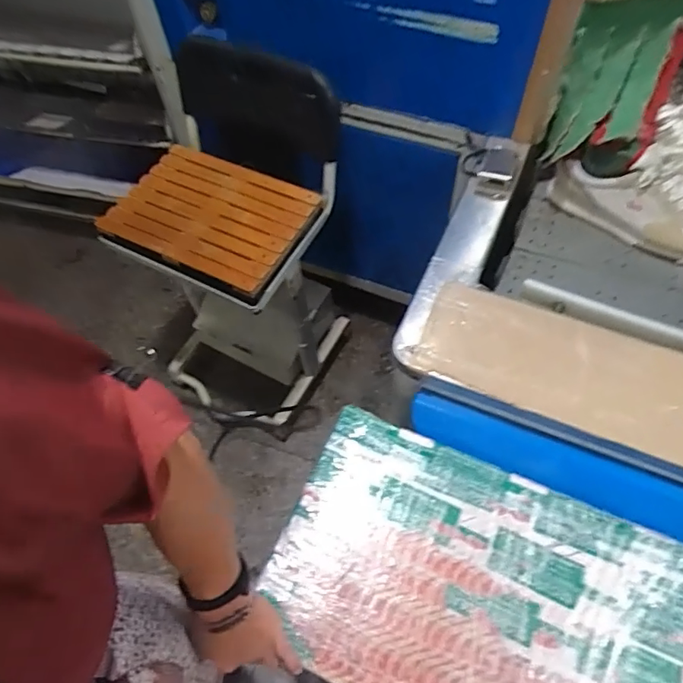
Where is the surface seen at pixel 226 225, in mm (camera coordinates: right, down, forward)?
(-232, -234, 1071)

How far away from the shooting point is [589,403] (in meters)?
0.687

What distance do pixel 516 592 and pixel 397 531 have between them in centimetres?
16.1

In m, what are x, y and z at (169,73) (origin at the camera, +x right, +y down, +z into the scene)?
(-0.365, -0.568, 1.125)

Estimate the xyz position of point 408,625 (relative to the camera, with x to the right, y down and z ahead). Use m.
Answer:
(0.080, 0.341, 0.637)

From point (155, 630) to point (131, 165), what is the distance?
1.419m

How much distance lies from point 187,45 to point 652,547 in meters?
1.143

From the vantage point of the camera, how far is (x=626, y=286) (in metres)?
0.867

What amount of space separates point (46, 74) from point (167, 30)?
0.925 m

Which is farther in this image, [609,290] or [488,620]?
[609,290]

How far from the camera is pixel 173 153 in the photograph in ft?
3.853

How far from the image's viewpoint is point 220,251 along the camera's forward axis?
1028mm

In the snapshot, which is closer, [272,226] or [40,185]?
[272,226]

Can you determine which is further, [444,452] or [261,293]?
[261,293]

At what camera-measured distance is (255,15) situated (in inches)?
40.91

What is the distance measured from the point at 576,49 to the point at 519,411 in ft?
1.867

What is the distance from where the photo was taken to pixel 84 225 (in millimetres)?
1779

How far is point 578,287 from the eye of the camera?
879 millimetres

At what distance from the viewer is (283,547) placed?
2.247 feet

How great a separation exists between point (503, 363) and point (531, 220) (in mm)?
360

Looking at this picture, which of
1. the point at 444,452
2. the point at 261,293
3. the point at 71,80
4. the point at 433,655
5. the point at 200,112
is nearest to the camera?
the point at 433,655

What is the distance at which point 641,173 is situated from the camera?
82.1 cm

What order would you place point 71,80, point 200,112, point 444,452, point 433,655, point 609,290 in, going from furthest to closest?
point 71,80
point 200,112
point 609,290
point 444,452
point 433,655
